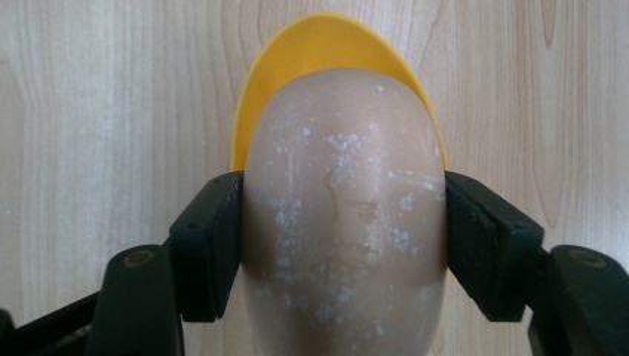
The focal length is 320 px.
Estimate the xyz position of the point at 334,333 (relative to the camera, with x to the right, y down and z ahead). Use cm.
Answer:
(0.4, 3.3, 6.8)

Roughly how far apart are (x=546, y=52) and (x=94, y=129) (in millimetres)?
244

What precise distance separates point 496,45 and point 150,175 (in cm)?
19.6

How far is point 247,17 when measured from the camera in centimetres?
16.9

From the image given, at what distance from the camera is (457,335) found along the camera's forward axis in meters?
0.169

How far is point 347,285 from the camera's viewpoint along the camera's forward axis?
67mm

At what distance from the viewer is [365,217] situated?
0.068 m

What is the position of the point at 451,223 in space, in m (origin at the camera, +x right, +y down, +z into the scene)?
(0.036, 0.012, 0.084)

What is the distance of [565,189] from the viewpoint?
17.4 centimetres

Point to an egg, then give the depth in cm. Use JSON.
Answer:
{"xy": [341, 215], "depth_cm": 6.8}

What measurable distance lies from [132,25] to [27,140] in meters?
0.079

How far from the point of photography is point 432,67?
0.172m

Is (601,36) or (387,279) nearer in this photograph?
(387,279)

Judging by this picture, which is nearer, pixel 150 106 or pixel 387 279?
pixel 387 279

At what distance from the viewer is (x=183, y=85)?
16.6 centimetres

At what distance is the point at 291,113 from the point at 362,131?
0.017 metres

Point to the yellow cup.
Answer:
(327,45)

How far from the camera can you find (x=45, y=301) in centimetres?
16.0
